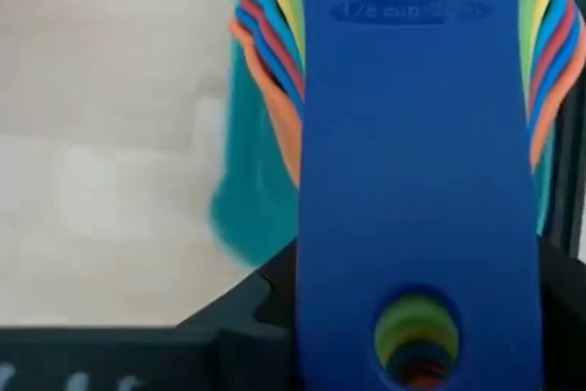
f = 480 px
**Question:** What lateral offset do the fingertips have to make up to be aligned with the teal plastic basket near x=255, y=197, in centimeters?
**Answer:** 6.3 cm left

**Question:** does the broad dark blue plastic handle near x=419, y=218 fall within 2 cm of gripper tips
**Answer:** no

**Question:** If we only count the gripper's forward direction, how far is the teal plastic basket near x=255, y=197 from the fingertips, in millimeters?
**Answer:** 132 mm

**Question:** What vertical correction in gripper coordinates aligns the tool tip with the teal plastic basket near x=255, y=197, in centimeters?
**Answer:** 5.8 cm down

